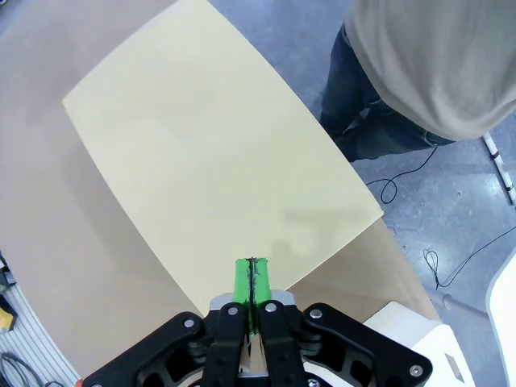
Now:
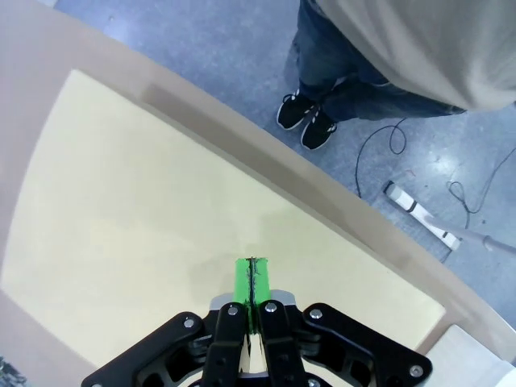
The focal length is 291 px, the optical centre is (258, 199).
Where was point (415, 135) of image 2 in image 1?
[407, 199]
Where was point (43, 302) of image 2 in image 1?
[99, 110]
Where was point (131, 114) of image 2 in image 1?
[225, 21]
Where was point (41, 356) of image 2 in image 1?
[26, 213]
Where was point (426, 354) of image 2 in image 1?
[363, 322]
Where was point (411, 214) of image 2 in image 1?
hidden
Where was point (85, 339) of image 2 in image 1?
[114, 143]
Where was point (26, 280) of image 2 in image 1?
[96, 92]
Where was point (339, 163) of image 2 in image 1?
hidden
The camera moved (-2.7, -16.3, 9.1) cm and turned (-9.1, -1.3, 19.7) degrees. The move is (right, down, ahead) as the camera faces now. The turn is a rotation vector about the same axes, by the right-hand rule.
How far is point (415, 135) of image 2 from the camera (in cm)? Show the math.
In image 1: (407, 199)
Lens distortion: too large to triangulate
Depth ≈ 112.6 cm
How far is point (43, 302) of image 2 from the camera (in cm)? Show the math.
In image 1: (99, 110)
Lens distortion: too large to triangulate
Depth ≈ 18.2 cm
